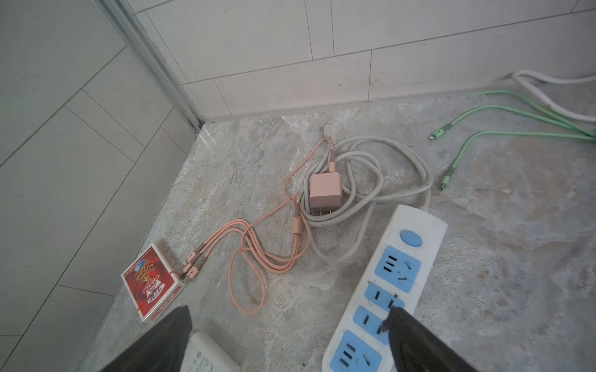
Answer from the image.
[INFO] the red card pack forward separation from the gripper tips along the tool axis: 13.9 cm
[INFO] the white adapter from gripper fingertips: 17.9 cm
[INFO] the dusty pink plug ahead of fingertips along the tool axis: 18.0 cm
